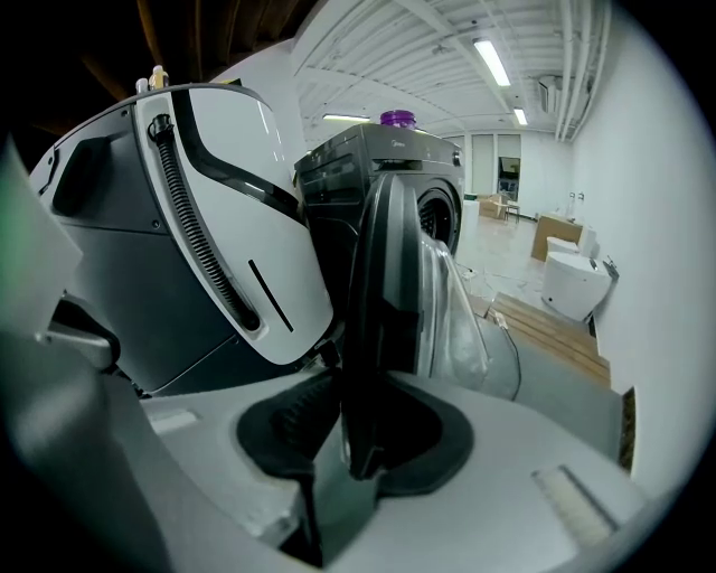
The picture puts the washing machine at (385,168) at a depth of 37.5 centimeters.
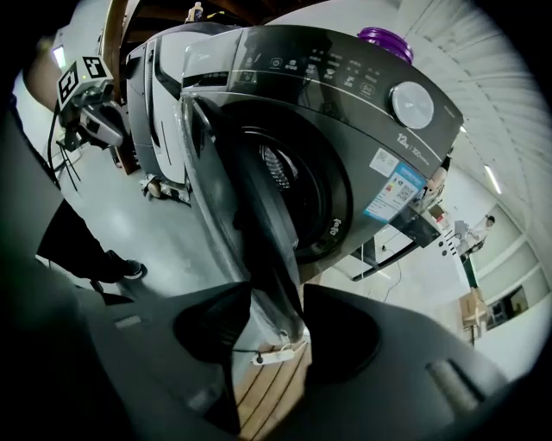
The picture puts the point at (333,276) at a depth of 106.9 centimeters.
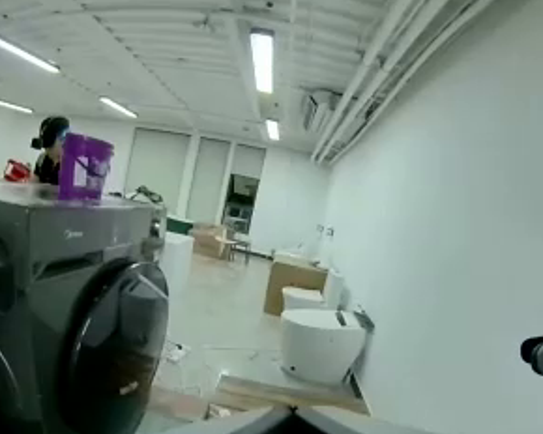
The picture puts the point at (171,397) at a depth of 107.6 centimeters.
